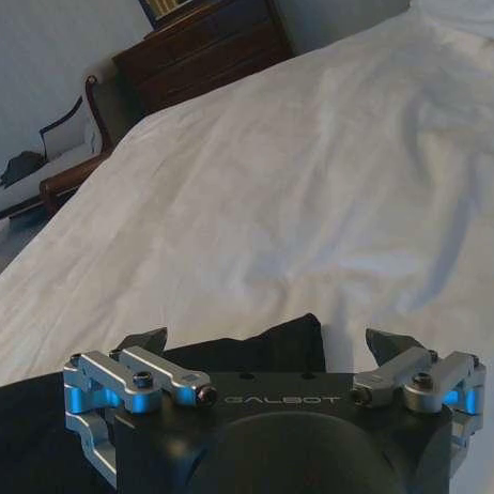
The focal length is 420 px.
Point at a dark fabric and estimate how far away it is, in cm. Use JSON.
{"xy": [22, 165], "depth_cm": 362.4}
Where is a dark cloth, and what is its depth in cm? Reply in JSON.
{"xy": [3, 441], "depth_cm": 42.1}
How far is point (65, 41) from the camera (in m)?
3.33
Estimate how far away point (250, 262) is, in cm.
50.5
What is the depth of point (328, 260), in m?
0.45
